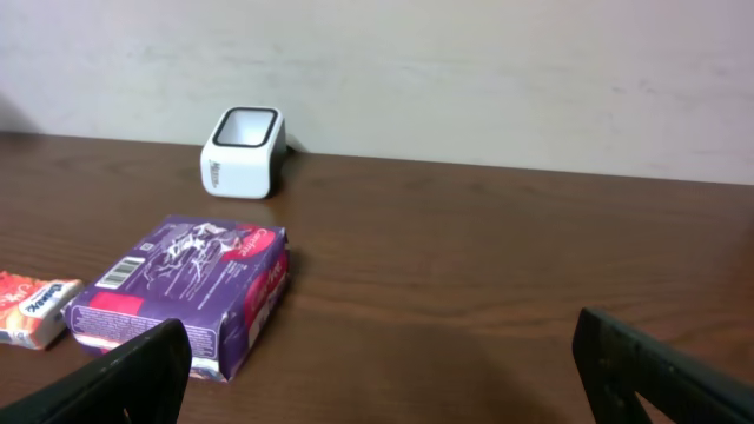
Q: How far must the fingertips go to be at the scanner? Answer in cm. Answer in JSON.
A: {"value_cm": 41}
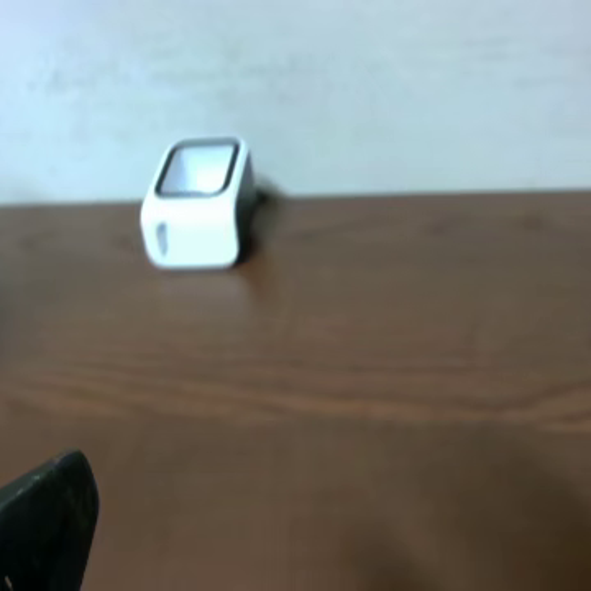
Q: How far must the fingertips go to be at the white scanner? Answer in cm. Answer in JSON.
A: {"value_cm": 41}
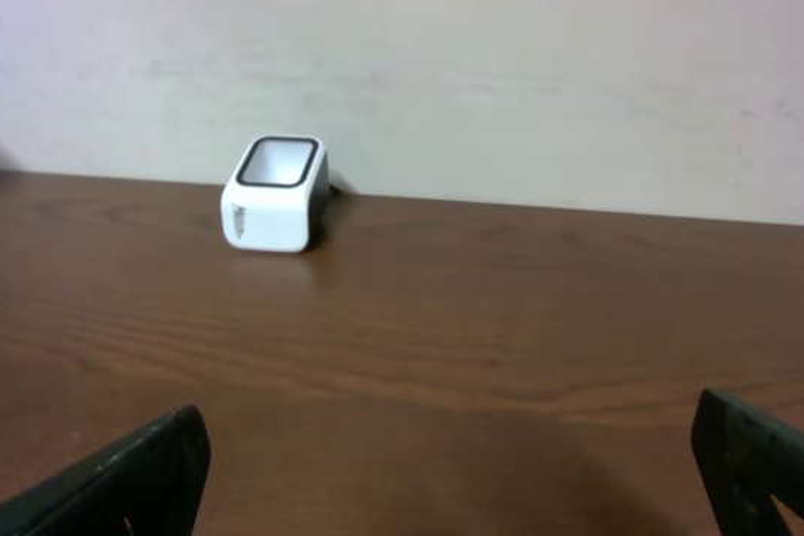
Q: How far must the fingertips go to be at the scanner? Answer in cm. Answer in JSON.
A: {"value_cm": 41}
